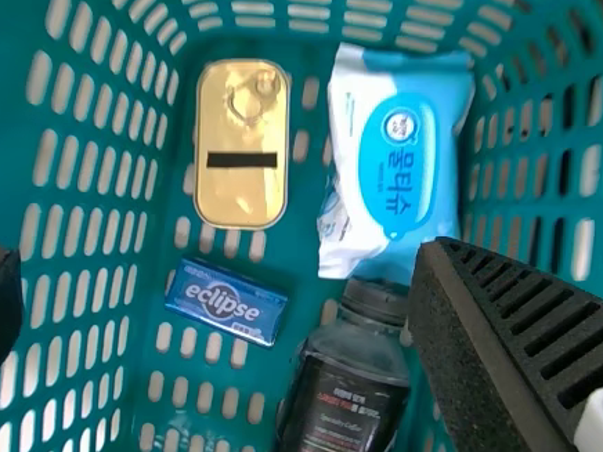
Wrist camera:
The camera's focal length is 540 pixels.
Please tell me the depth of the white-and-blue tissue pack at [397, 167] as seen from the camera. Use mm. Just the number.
312
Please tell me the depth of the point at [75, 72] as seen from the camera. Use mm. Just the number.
237
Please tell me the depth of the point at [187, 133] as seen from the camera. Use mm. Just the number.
362
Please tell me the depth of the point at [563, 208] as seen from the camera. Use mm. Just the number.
239
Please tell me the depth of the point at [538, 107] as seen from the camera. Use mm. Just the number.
268
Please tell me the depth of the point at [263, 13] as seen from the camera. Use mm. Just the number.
324
